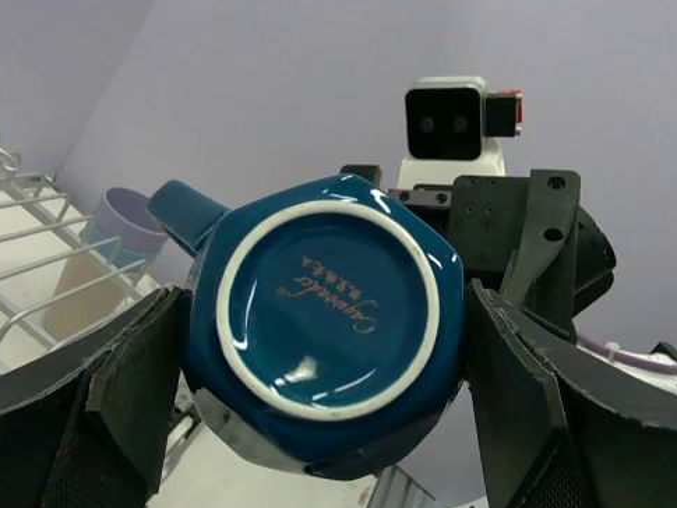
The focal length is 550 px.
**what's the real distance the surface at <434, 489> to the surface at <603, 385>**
It's about 0.859 metres.

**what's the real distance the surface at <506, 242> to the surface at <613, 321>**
It's about 0.574 metres.

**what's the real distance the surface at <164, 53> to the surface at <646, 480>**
It's about 0.945 metres.

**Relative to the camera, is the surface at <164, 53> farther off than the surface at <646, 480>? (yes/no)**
Yes

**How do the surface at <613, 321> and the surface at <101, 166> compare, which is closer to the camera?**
The surface at <613, 321> is nearer.

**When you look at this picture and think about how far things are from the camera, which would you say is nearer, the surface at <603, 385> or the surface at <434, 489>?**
The surface at <603, 385> is in front.

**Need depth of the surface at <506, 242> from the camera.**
Roughly 0.261 metres.

